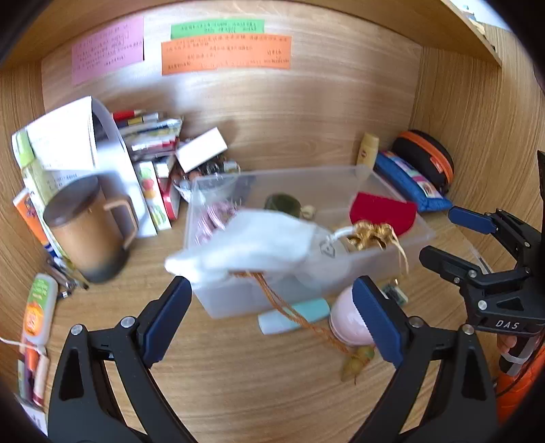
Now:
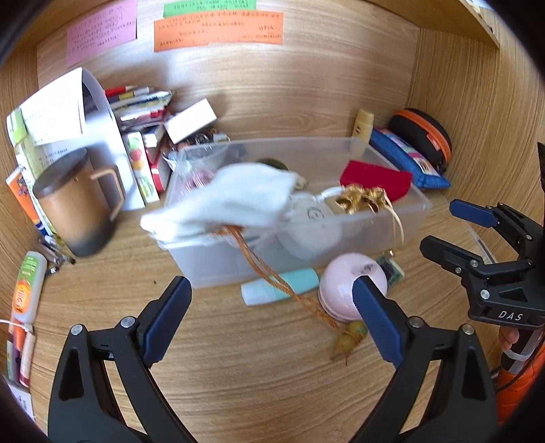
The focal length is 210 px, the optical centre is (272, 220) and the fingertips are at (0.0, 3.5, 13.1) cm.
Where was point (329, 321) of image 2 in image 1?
[340, 346]
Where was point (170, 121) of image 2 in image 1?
[181, 150]
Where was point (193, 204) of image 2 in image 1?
[220, 255]
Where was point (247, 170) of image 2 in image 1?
[268, 220]
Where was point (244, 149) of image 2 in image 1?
[254, 177]
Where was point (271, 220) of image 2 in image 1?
[292, 268]
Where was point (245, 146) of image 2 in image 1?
[256, 176]
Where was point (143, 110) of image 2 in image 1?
[155, 139]
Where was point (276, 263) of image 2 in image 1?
[290, 294]
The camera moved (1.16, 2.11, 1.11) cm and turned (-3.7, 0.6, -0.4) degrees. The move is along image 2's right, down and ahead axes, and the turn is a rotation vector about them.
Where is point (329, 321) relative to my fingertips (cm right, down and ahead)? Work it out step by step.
In image 1: (340, 346)
Lens distortion: too large to triangulate
Depth ≈ 16.6 cm
Right of the camera ≈ 5.1 cm
Down from the camera ≈ 8.9 cm
From the fingertips = (right, down, depth) − fingertips = (5.1, 8.9, 16.6) − (0.0, 3.5, 13.1) = (5.1, 5.4, 3.5) cm
Between the fingers? no
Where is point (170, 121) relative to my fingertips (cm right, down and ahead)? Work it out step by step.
In image 1: (181, 150)
Lens distortion: too large to triangulate
Depth ≈ 24.1 cm
Right of the camera ≈ -14.0 cm
Down from the camera ≈ -13.6 cm
From the fingertips = (right, down, depth) − fingertips = (-14.0, -13.6, 24.1) − (0.0, 3.5, 13.1) = (-14.0, -17.1, 11.0) cm
Between the fingers? no
